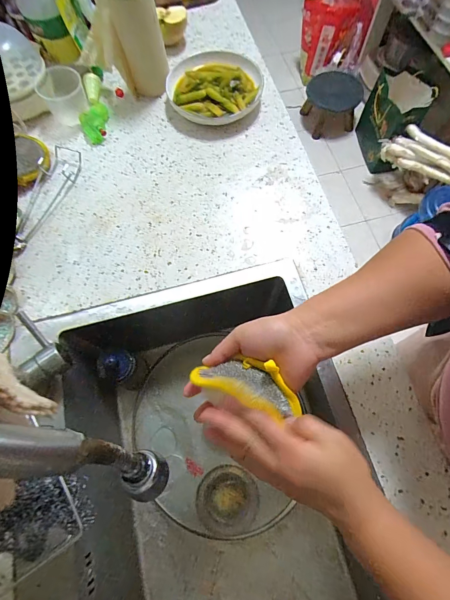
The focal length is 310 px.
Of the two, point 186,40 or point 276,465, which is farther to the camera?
point 186,40

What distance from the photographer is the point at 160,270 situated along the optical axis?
50.0 cm

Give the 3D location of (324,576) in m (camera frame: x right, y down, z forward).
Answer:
(0.164, 0.458, 0.519)

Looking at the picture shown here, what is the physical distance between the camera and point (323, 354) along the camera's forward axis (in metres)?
0.293

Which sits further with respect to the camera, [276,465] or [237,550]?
[237,550]

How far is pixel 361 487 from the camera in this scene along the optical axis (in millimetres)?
262

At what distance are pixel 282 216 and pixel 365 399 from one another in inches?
12.18

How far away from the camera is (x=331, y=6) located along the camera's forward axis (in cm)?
147.8

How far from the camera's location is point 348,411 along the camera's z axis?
420 millimetres

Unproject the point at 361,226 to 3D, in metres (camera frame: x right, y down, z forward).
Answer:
(0.607, -0.327, 1.399)

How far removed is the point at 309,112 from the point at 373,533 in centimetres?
172.5

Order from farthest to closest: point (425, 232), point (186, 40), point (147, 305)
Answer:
point (186, 40) → point (147, 305) → point (425, 232)

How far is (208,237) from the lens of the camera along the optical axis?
518 millimetres

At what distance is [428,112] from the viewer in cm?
123.0

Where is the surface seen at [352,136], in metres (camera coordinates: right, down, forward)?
(0.640, -0.819, 1.572)

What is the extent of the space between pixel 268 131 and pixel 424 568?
0.632 meters

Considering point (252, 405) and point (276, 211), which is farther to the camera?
point (276, 211)

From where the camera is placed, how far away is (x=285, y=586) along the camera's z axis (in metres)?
0.518

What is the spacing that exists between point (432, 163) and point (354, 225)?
0.349m

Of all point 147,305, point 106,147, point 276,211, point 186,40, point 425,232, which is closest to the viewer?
point 425,232

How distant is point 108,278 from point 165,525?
16.94 inches

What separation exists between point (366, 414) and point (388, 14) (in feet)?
5.433

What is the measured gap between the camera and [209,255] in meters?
0.508
